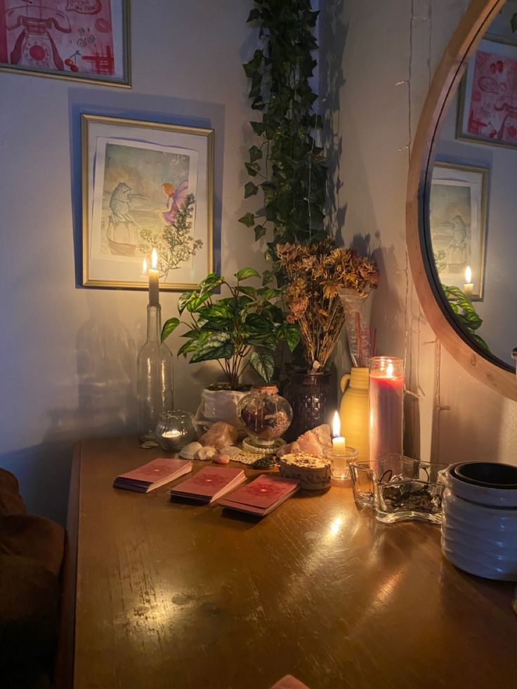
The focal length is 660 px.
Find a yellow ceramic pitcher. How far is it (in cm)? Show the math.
Position in the image: (355, 410)
Opposite edges: (353, 366), (359, 459)
Span in pixels = sqrt((359 - 353)^2 + (459 - 366)^2) = 93 px
Actual span: about 18.4 cm
Distance = focal length * actual span / span in pixels = 660 * 18.4 / 93 = 130.6 cm
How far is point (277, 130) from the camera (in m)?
1.62
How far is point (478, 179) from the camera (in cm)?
107.3
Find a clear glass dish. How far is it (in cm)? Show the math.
Position in the image: (400, 488)
Opposite edges: (351, 479), (442, 495)
Span in pixels = sqrt((442 - 351)^2 + (495 - 479)^2) = 92 px
Actual span: about 15.2 cm
Distance = focal length * actual span / span in pixels = 660 * 15.2 / 92 = 109.0 cm
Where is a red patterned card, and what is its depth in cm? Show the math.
Position in the image: (261, 494)
Opposite edges: (220, 504), (298, 484)
Span in pixels = sqrt((298 - 220)^2 + (504 - 484)^2) = 81 px
Actual span: about 13.7 cm
Distance = focal length * actual span / span in pixels = 660 * 13.7 / 81 = 111.6 cm
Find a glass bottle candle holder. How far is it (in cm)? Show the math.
Position in the image: (153, 376)
Opposite edges: (150, 439), (157, 305)
Span in pixels = sqrt((157 - 150)^2 + (439 - 305)^2) = 134 px
Actual span: about 31.0 cm
Distance = focal length * actual span / span in pixels = 660 * 31.0 / 134 = 152.7 cm
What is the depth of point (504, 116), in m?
1.02
